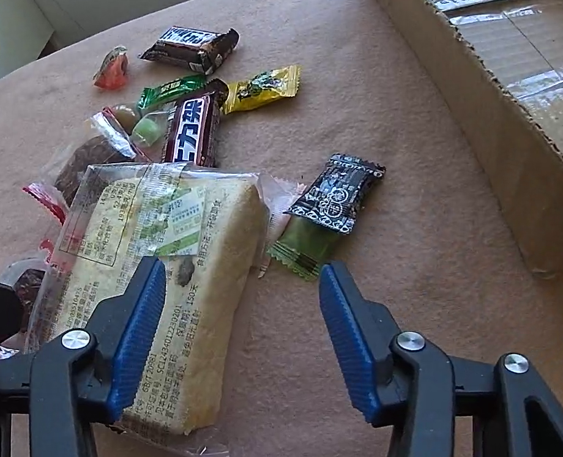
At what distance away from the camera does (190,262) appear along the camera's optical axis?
0.139m

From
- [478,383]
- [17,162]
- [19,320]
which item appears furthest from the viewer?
[17,162]

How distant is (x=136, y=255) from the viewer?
14.5cm

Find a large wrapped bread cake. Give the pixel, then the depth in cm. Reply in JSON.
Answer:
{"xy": [205, 296], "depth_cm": 13.3}

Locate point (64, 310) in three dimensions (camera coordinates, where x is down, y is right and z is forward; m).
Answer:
(0.040, -0.094, 0.145)

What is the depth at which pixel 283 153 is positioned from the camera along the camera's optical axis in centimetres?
18.9

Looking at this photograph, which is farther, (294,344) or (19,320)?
(294,344)

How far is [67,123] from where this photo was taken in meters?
0.254

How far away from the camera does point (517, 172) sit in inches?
4.42

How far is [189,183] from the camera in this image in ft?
0.498

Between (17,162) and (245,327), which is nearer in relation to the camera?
(245,327)

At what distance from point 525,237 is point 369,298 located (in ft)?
0.220

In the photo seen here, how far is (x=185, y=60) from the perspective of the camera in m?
0.232

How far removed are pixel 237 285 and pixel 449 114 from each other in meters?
0.133

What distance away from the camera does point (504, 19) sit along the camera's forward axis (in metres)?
0.186

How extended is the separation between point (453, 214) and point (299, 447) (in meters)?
0.112

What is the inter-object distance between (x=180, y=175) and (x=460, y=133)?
0.135 metres

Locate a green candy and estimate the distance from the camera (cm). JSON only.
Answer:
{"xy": [300, 250], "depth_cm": 15.9}

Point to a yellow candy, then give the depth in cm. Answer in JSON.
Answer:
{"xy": [260, 88], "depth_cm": 20.2}

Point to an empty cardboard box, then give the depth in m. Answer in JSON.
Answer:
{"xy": [542, 43], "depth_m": 0.171}

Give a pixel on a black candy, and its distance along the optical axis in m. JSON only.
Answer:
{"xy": [337, 192], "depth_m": 0.156}

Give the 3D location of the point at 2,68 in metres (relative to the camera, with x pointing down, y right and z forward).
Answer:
(-0.291, -0.532, 0.528)
